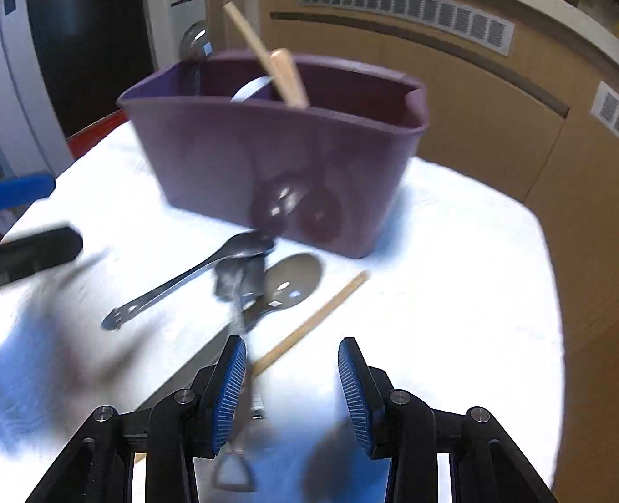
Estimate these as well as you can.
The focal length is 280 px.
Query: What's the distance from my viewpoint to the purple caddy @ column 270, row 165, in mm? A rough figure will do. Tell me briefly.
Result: Roughly 152 mm.
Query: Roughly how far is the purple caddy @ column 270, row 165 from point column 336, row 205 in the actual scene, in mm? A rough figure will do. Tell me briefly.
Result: Roughly 44 mm.
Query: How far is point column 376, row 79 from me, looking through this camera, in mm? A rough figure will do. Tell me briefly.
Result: 159 mm or so.
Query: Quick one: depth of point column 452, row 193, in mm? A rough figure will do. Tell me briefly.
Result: About 254 mm from the camera.
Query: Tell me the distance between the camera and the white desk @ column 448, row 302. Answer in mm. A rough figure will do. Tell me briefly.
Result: About 178 mm from the camera.
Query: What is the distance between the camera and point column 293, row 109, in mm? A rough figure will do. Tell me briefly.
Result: 119 mm from the camera.
